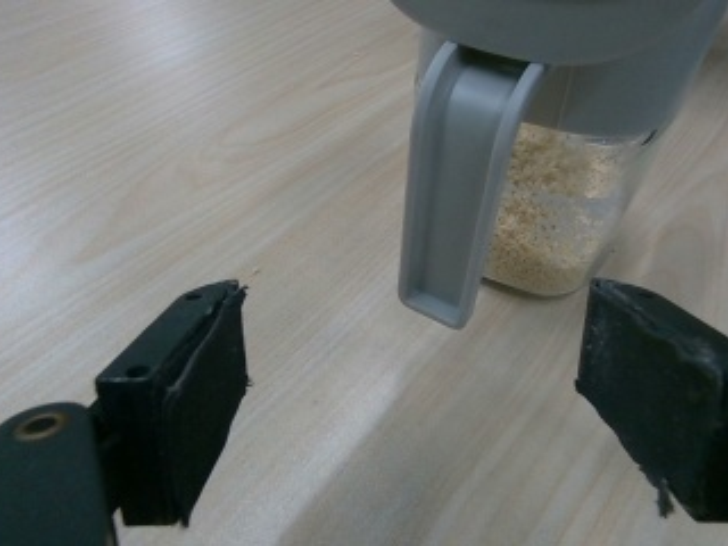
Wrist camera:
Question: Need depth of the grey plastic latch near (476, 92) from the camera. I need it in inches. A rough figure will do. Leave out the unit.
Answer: 4

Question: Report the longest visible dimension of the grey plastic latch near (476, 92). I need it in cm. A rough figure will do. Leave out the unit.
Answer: 7

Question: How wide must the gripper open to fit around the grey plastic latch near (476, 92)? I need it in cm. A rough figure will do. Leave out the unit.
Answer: 2

